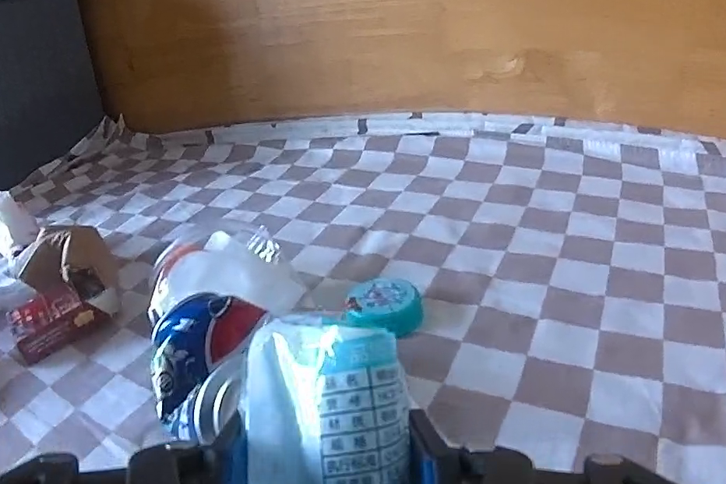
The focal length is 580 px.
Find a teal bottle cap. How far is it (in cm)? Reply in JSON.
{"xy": [381, 302], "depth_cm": 35.8}
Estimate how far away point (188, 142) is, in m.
0.812
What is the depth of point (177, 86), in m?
0.798
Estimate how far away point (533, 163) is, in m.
0.537
